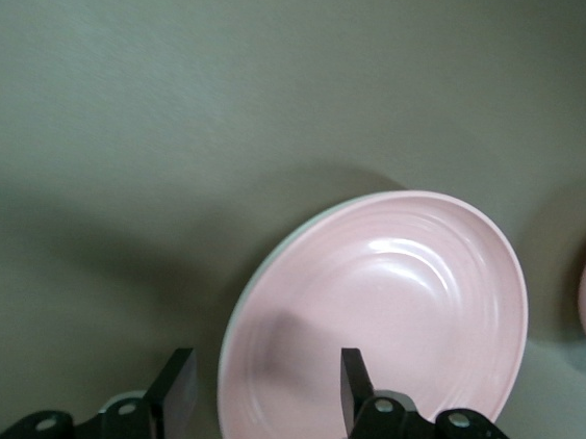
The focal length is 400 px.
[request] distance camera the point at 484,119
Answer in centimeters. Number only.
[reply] 25.9
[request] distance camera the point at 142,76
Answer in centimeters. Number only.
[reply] 19.6
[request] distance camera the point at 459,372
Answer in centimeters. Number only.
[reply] 26.6
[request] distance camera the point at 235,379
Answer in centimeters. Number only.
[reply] 21.3
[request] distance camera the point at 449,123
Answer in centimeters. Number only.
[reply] 25.1
